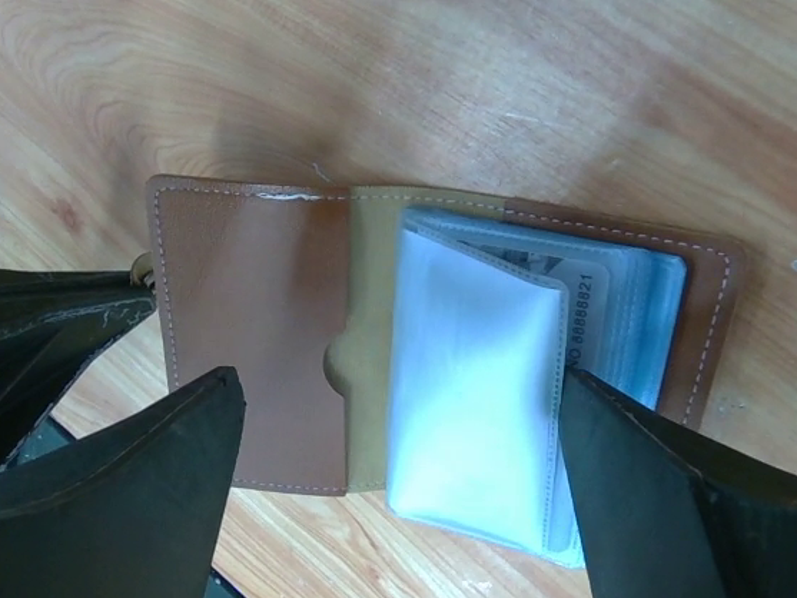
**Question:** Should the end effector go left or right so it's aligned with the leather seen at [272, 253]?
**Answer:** Left!

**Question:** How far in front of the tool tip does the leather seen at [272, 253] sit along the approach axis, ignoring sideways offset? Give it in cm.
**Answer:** Approximately 3.9 cm.

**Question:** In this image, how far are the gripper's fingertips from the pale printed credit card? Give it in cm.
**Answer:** approx 5.6 cm

